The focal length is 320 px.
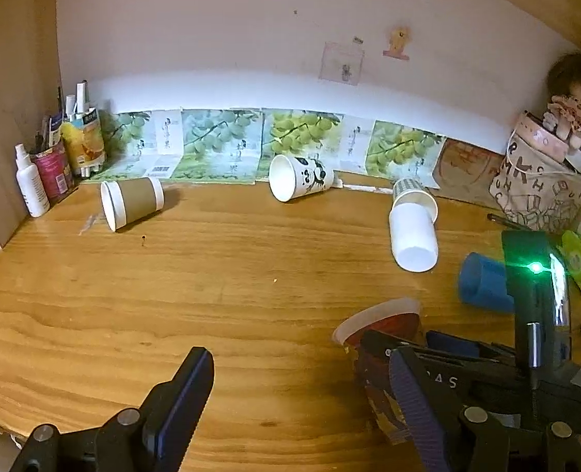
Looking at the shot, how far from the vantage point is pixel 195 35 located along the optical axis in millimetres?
447

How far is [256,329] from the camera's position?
1.018ft

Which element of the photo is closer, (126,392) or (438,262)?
(126,392)

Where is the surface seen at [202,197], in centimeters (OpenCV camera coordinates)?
(-13.7, -6.2, 48.0)

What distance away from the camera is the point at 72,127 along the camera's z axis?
438mm

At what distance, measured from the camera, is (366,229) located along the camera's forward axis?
458 millimetres

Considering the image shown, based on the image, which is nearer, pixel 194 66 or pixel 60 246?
pixel 60 246

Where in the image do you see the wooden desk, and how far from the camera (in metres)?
(143, 297), 0.326 metres

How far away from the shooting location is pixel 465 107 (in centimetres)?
52.0

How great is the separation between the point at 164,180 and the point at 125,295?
252 mm

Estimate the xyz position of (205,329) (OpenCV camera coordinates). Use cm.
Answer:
(-8.7, 9.4, 30.4)

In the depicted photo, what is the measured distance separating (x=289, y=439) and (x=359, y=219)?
333 mm

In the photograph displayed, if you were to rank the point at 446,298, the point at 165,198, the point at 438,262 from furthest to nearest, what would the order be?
1. the point at 165,198
2. the point at 438,262
3. the point at 446,298

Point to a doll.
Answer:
(573, 113)

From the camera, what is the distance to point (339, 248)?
418 mm

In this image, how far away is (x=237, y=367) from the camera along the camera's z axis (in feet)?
0.905

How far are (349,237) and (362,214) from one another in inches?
2.65

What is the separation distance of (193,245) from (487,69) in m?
0.607

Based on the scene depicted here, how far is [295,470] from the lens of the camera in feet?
0.674
